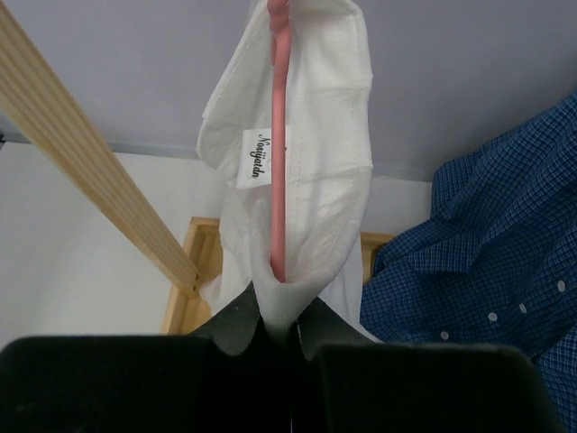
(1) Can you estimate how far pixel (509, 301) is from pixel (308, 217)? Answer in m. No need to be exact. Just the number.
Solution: 0.51
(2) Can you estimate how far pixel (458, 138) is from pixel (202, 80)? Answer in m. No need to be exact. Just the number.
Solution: 0.49
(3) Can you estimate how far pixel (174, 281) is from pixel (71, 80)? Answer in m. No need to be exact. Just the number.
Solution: 0.46
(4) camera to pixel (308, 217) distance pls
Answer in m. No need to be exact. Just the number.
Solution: 0.13
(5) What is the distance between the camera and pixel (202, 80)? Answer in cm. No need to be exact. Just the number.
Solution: 63
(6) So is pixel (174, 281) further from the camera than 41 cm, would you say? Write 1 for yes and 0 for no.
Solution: 1
